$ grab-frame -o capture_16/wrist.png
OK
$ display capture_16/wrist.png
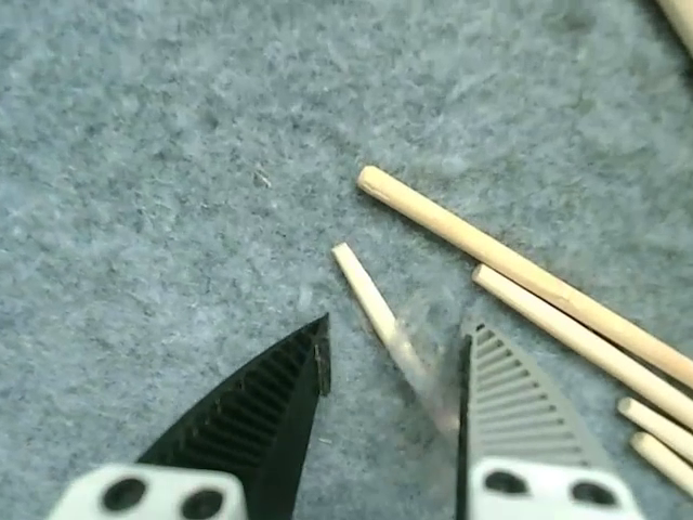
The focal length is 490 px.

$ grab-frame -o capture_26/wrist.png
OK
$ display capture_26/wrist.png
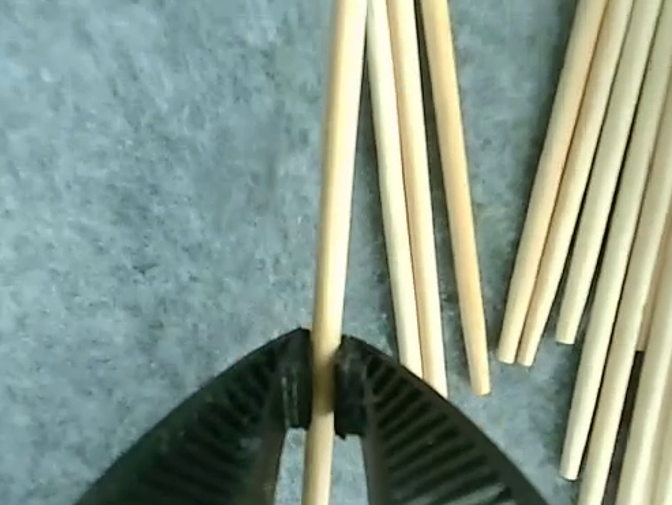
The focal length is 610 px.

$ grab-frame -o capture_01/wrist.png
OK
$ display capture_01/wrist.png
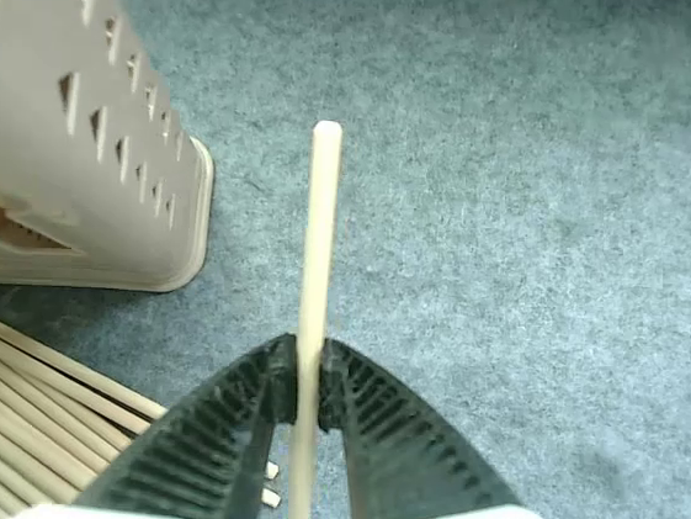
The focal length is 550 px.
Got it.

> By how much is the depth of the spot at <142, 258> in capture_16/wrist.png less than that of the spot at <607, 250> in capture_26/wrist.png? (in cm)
3.0
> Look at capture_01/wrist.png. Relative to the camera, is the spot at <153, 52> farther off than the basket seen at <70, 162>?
Yep.
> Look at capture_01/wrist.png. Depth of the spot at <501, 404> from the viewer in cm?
23.4
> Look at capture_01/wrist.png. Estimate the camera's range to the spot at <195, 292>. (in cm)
24.1
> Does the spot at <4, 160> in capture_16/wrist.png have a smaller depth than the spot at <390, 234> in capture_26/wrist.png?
Yep.
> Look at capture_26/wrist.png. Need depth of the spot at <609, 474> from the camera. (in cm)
16.4
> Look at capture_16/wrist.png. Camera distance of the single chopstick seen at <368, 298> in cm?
11.7
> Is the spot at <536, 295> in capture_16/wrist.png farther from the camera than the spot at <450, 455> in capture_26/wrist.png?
Yep.
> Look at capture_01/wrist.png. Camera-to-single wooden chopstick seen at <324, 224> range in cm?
12.9
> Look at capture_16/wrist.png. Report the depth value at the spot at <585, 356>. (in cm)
12.0
